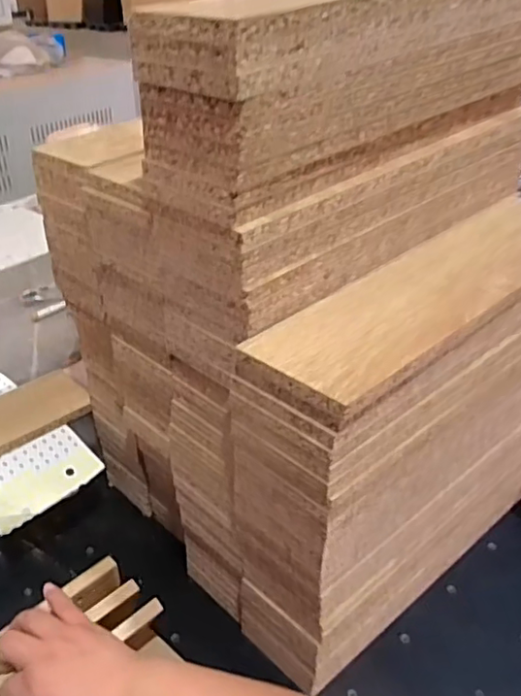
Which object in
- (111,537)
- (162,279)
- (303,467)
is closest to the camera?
(303,467)

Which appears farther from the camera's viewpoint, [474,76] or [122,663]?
[474,76]

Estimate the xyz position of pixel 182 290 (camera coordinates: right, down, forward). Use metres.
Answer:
(-0.059, -0.041, 0.450)

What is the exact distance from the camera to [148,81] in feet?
1.273

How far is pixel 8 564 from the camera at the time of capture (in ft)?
2.047

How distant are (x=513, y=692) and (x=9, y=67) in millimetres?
2718

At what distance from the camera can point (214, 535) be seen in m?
0.542

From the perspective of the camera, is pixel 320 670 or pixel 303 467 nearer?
pixel 303 467

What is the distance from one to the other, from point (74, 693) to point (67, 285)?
37.2 centimetres

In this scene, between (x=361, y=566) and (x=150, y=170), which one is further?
(x=361, y=566)

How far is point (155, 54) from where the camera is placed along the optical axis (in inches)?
14.74

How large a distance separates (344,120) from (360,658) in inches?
18.12

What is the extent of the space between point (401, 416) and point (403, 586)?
0.233 meters

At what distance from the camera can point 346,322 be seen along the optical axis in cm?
43.6

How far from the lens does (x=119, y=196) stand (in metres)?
0.463

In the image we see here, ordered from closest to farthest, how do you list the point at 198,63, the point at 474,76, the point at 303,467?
the point at 198,63 < the point at 303,467 < the point at 474,76

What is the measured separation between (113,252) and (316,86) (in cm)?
19.7

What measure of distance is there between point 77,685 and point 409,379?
0.312 m

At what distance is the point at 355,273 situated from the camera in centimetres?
49.0

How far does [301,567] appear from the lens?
0.450m

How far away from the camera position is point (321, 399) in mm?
370

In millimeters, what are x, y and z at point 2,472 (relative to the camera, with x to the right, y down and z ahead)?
(-281, 135, 608)

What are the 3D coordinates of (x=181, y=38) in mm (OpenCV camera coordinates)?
(-46, -168, 354)
